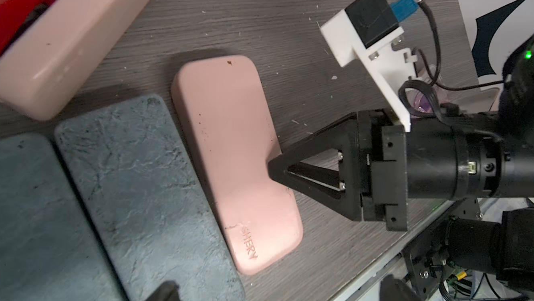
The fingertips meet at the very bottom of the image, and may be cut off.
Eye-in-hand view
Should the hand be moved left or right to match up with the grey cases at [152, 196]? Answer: left
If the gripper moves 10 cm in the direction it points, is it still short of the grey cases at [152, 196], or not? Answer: no
